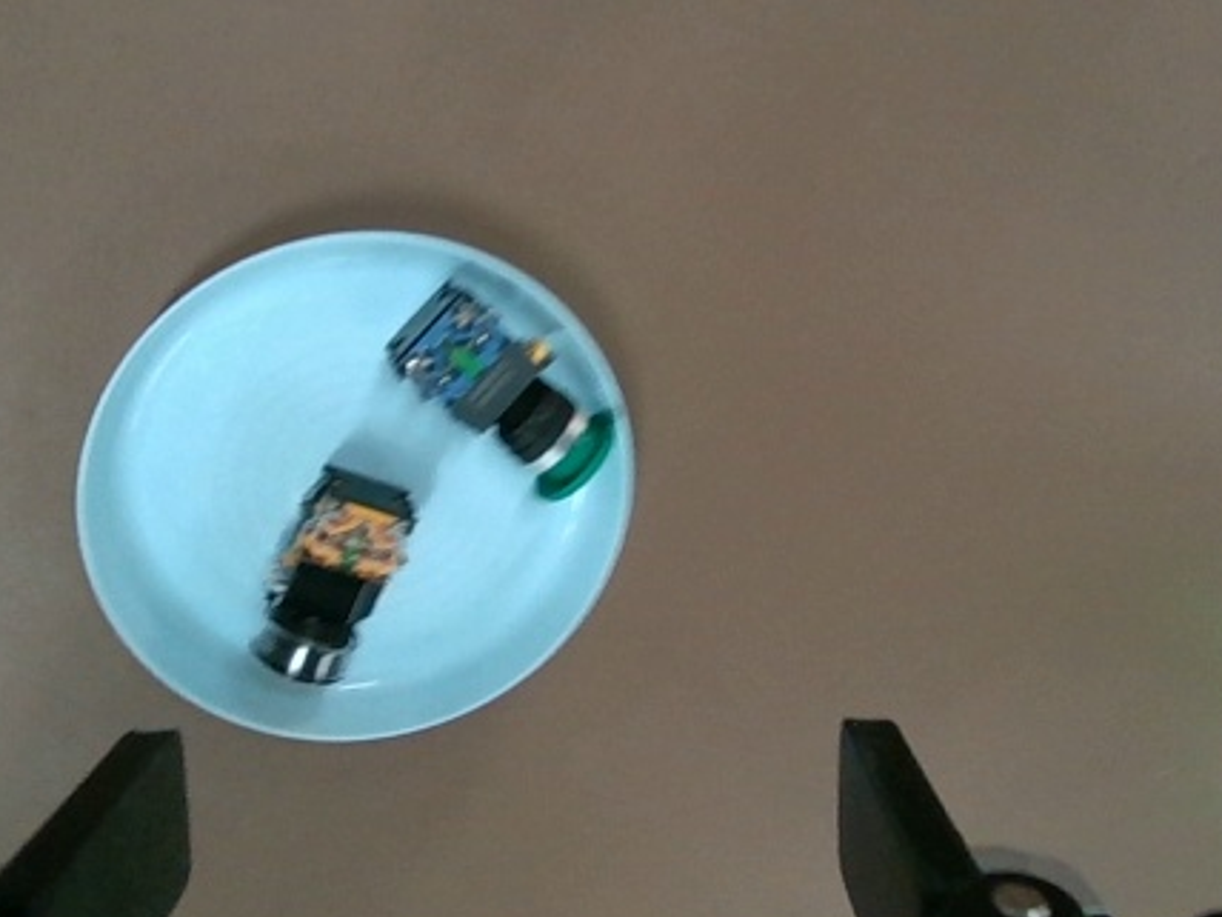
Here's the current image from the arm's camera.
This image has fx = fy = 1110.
1. Not the length, the width: how wide is the light-blue plate, in mm? A rough figure will do. Reply in plain English.
Just about 186 mm.
2. What's the distance to the light-blue plate from the camera position, in mm? A rough figure will do. Reply in plain English.
It's 375 mm away.
